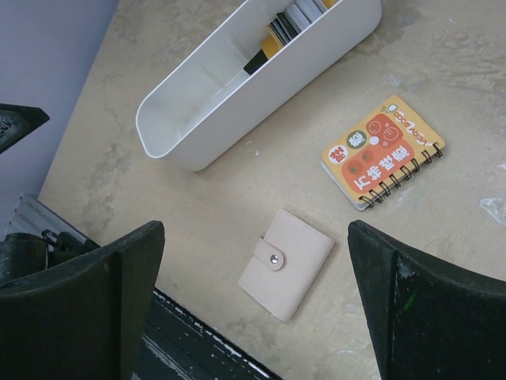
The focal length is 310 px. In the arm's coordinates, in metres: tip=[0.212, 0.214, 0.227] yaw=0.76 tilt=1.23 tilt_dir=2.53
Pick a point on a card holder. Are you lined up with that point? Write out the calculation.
Card holder: pixel (290, 255)
Where the gripper would land, going straight down: (353, 258)
Gap right in the picture ~ -0.064 m
Gap up in the picture ~ 0.005 m
Picture right, in the arm's axes = (cos(yaw), sin(yaw)) = (cos(0.76), sin(0.76)) = (0.725, 0.689)
Picture up, in the arm's axes = (-sin(yaw), cos(yaw)) = (-0.689, 0.725)
Move = gap right * picture right + gap up * picture up = -0.064 * (0.725, 0.689) + 0.005 * (-0.689, 0.725) = (-0.050, -0.040) m
New position = tip + move = (0.212, 0.214) + (-0.050, -0.040) = (0.162, 0.174) m
Distance to move = sqrt((-0.050)**2 + (-0.040)**2) = 0.064 m
Lined up (within 0.02 m)? 0.064 >= 0.02, so no
